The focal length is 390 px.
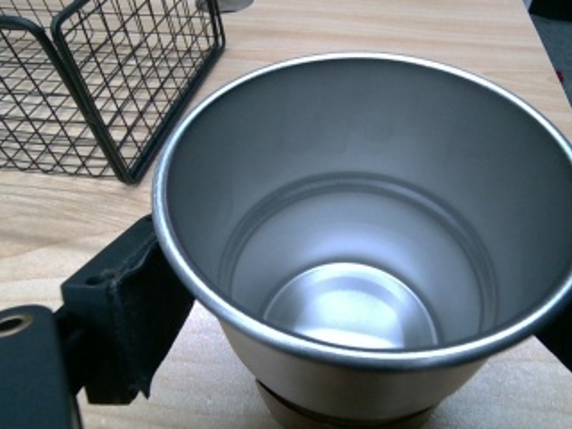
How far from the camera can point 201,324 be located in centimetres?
14.4

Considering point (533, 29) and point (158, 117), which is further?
point (533, 29)

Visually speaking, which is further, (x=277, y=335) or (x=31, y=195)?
(x=31, y=195)

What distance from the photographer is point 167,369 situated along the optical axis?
134 millimetres

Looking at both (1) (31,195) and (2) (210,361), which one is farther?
(1) (31,195)

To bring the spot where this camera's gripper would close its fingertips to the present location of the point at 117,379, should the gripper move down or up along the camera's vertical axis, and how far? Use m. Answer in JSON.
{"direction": "down", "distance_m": 0.020}

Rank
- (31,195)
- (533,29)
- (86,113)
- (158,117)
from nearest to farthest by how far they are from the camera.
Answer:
(86,113)
(31,195)
(158,117)
(533,29)

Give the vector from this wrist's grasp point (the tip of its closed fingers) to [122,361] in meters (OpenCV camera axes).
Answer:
(-0.046, 0.017, -0.043)

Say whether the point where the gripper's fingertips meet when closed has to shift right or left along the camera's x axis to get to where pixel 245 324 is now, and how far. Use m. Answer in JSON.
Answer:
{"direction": "left", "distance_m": 0.023}

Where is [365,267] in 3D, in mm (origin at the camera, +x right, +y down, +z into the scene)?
(26, 17, 122)

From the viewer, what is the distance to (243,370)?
0.430ft

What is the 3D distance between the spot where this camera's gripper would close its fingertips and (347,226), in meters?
0.007

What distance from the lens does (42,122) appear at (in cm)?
23.3

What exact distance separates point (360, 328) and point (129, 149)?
16.0cm

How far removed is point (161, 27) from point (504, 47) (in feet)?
0.84

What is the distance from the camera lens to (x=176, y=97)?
242 millimetres

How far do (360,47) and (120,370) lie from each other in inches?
10.27

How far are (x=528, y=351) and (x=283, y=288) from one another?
88mm

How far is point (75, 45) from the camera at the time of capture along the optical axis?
293mm

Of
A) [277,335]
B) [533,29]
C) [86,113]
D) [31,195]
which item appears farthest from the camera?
[533,29]

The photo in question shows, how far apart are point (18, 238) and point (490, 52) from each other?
11.63 inches

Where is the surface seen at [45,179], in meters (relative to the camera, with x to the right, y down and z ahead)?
(-0.118, -0.017, 0.200)

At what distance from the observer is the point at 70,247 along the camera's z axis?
171 millimetres

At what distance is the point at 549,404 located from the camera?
0.12 m

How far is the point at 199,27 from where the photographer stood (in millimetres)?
305

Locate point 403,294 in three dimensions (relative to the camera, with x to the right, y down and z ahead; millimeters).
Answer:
(36, 24, 116)

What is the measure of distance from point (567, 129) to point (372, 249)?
6.38 inches
